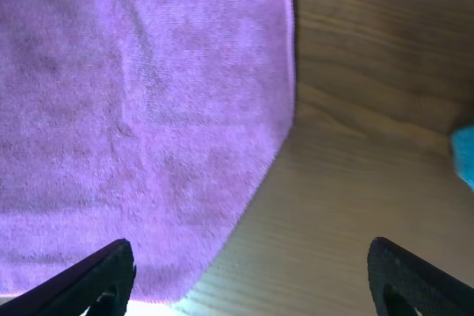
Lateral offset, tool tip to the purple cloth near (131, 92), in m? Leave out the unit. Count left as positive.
+0.097
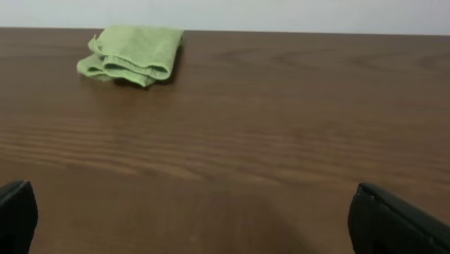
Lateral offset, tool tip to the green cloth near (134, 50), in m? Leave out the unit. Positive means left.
+0.077
